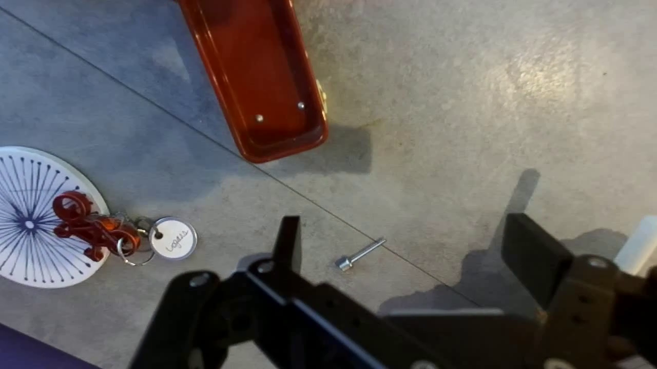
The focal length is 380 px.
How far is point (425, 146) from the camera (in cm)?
24.2
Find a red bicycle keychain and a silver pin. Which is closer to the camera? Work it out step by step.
Red bicycle keychain: at (98, 228), depth: about 24.6 cm
Silver pin: at (362, 253), depth: about 27.1 cm
Depths: 24.6 < 27.1
Closer: red bicycle keychain
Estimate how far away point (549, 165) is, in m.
0.246
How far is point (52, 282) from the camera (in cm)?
27.2
